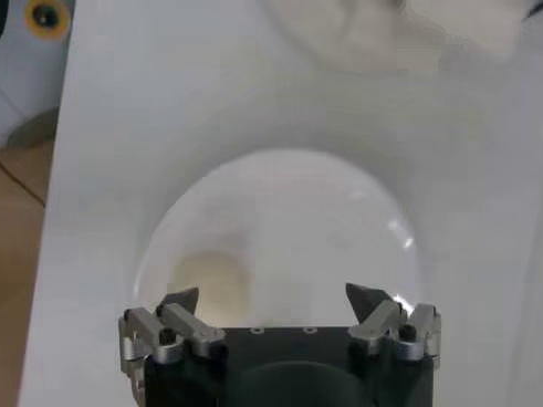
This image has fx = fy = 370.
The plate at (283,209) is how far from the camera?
~0.388m
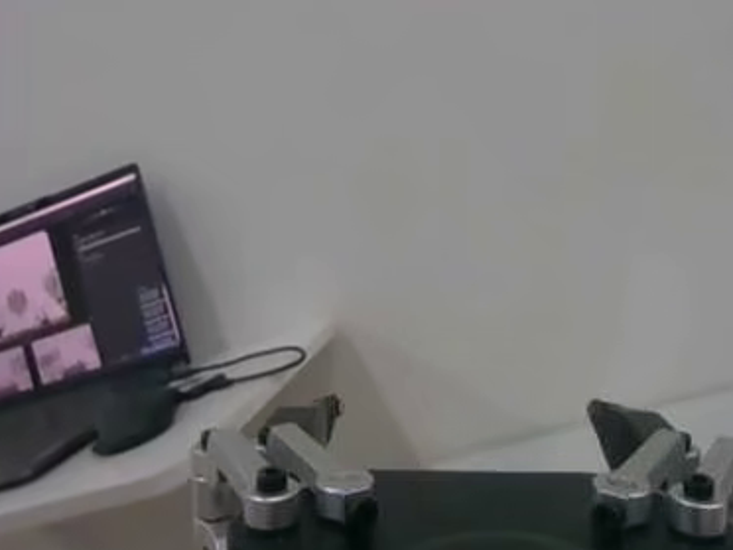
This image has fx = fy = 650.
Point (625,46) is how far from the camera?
~0.647m
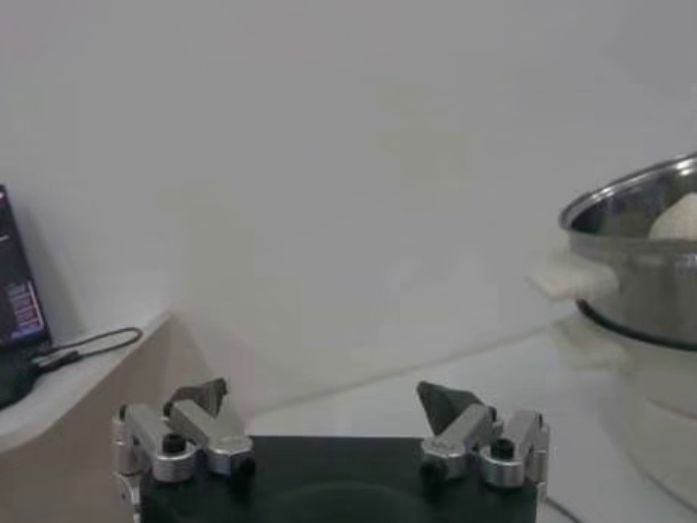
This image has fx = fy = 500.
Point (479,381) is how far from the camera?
~0.680m
